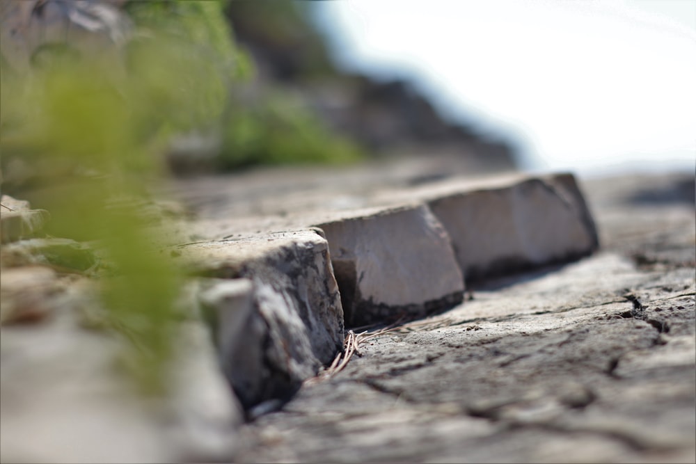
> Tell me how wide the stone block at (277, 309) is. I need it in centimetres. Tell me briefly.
Somewhere near 13.0 cm.
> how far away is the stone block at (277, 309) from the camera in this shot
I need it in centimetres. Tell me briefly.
Estimated at 78.9 cm.
